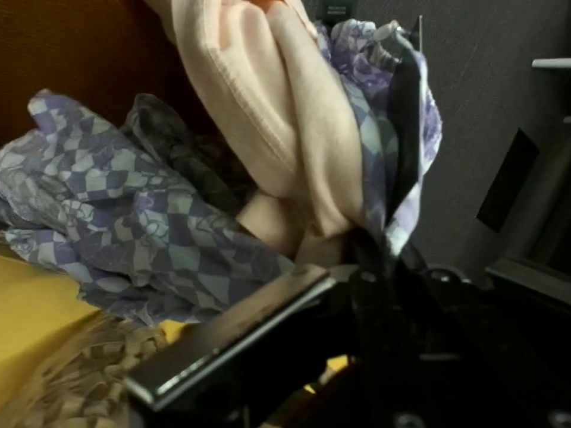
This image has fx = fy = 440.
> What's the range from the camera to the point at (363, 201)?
0.153 m
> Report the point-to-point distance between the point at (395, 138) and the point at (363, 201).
0.025 m
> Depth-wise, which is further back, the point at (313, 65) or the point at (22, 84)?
the point at (22, 84)
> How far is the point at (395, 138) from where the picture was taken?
0.153 m
